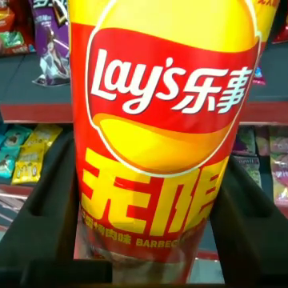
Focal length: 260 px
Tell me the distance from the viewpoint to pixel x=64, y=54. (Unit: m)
Roughly 0.485 m
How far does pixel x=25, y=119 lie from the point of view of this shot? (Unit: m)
Roughly 0.547 m
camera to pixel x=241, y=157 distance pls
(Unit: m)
Roughly 0.848 m
